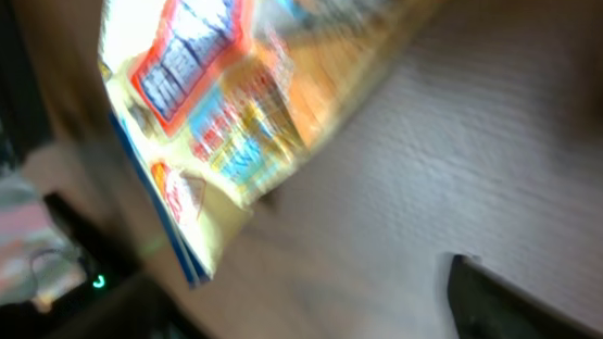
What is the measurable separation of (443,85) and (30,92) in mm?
416

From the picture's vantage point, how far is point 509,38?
0.10 metres

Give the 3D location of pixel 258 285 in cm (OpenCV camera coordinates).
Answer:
(-3.2, 8.3, 25.5)

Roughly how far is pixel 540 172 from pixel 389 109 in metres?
0.05

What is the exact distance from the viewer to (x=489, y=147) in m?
0.12

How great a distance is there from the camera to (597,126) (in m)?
0.10

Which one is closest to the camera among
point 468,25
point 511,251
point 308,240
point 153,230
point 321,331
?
point 468,25

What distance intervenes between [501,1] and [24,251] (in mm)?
1218

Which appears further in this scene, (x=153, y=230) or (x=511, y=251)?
(x=153, y=230)

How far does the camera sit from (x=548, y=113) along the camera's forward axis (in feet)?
0.34

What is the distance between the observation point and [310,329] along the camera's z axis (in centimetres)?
23.8

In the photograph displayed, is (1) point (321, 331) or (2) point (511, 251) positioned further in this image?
(1) point (321, 331)

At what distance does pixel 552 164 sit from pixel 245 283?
21.4 cm

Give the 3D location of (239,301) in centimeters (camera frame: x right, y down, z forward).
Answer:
(-5.0, 10.7, 28.5)

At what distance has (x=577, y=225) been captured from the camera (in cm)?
11.4

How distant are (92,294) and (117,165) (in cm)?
19.2

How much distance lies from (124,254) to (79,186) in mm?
100

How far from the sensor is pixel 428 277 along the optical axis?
0.16m

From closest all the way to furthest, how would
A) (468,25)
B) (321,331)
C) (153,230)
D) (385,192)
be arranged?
(468,25) < (385,192) < (321,331) < (153,230)

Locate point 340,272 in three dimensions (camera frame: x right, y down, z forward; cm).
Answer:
(2.1, 5.5, 19.2)

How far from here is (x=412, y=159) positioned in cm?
13.8

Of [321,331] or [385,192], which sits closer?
[385,192]

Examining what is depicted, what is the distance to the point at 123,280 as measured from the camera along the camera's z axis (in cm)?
42.3
